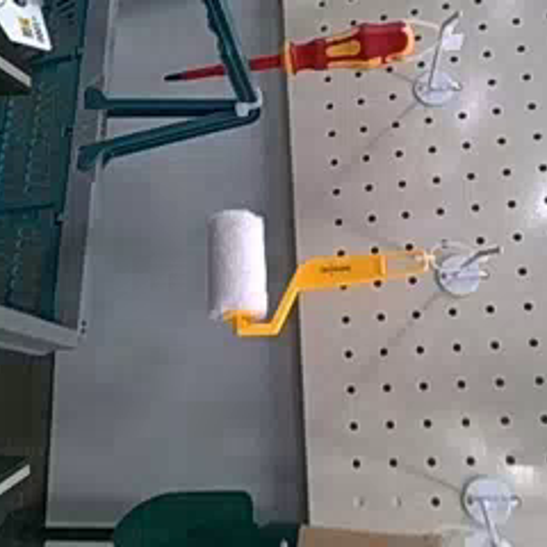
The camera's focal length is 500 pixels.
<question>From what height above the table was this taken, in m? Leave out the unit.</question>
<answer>0.449</answer>
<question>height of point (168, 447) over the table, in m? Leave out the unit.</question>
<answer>0.000</answer>
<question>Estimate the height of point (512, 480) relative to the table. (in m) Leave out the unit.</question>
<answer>0.029</answer>
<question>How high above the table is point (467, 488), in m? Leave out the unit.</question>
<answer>0.031</answer>
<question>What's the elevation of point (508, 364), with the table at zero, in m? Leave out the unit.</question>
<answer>0.029</answer>
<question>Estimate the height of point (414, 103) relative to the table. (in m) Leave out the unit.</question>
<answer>0.030</answer>
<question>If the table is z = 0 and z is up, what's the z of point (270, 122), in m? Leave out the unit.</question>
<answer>0.000</answer>
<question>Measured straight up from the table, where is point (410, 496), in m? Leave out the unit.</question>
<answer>0.030</answer>
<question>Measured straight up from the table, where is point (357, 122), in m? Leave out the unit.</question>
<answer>0.030</answer>
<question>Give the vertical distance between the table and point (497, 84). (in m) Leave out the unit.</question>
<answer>0.029</answer>
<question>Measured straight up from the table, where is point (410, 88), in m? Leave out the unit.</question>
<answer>0.030</answer>
